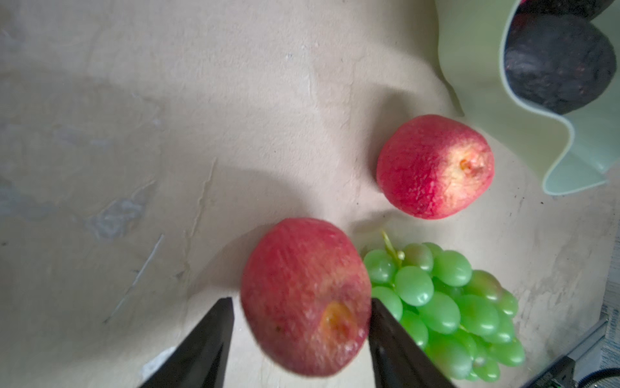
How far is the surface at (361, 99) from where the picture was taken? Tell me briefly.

About 13.2 centimeters.

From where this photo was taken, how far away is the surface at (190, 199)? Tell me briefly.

9.9 centimeters, roughly.

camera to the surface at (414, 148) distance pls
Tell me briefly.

Estimated at 10.7 centimeters.

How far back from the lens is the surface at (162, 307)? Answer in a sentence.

It's roughly 10.0 centimeters from the lens.

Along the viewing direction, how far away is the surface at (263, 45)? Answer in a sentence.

I'd estimate 10.5 centimeters.

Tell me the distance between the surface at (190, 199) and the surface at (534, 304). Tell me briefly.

Around 41.4 centimeters.

